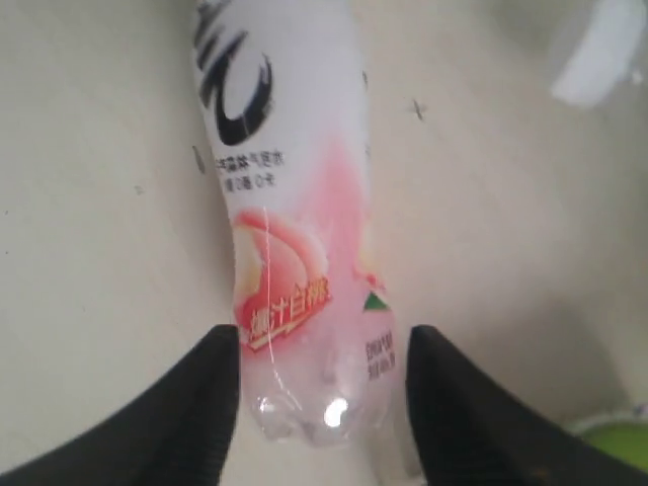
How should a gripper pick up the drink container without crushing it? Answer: Grip its sides gently.
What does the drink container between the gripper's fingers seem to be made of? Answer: It seems to be made of plastic with a printed wrapper.
Point column 312, row 215 or point column 246, row 421, which one's closer? Use a full sentence. Answer: Looking at point column 246, row 421 and point column 312, row 215, what sits nearer the lens is point column 312, row 215.
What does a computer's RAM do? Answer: It temporarily holds the data and programs the computer is currently using.
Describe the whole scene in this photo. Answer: A white and pink drink bottle with fruit artwork and Chinese writing lies on a pale surface with a few small dark marks. Two dark gripper fingers reach in from the bottom, on either side of the bottle's base. Part of a clear or whitish object shows at the top right, and something green peeks in at the bottom right.
Please tell me the depth of point column 540, row 97 as seen from the camera. Measure in mm. A rough figure will do. Use a full sentence. Answer: In camera coordinates, point column 540, row 97 has a depth of 236 mm.
Please tell me the depth of the pink-labelled bottle seen at column 293, row 254 as seen from the camera. Measure in mm. A rough figure will do. Use a full sentence. Answer: The z-distance from the camera to the pink-labelled bottle seen at column 293, row 254 is 178 mm.
